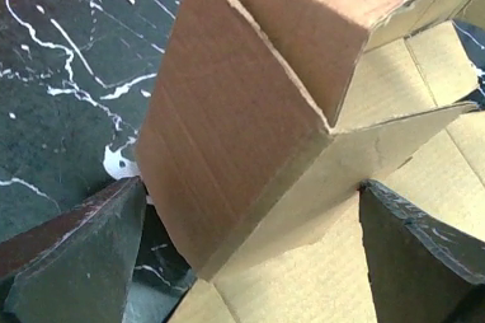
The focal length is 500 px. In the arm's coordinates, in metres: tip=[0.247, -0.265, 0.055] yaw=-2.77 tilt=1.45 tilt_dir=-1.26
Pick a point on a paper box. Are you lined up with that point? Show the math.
Paper box: pixel (316, 70)
Where the gripper would land if it went straight down: (194, 240)
Gap right in the image ≈ -0.015 m, ignoring height (the point only appears right of the landing spot because of the viewpoint)
Gap up in the image ≈ -0.003 m
Image right, in the arm's axes = (cos(yaw), sin(yaw)) = (cos(-2.77), sin(-2.77)) = (-0.932, -0.363)
Image up, in the arm's axes = (-sin(yaw), cos(yaw)) = (0.363, -0.932)
Move = gap right * image right + gap up * image up = -0.015 * (-0.932, -0.363) + (-0.003) * (0.363, -0.932) = (0.013, 0.008) m
New position = tip + move = (0.247, -0.265) + (0.013, 0.008) = (0.260, -0.257) m
Distance to move = sqrt(0.013^2 + 0.008^2) = 0.015 m
Lined up (within 0.02 m)? 0.015 < 0.02, so yes
